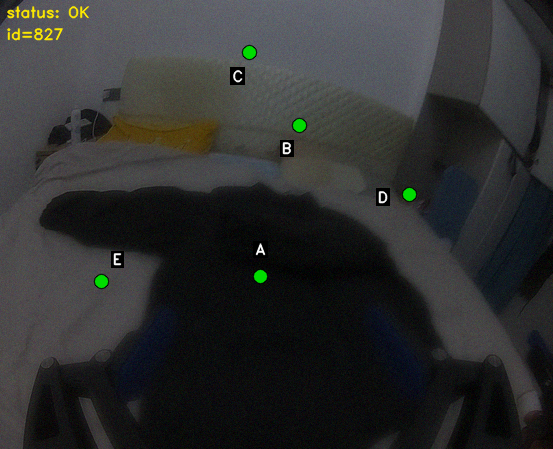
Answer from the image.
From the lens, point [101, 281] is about 332 mm away.
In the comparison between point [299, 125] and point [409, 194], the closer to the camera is point [299, 125].
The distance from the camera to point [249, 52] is 971 mm.
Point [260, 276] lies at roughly 374 mm from the camera.
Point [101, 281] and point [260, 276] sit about 300 mm from each other.
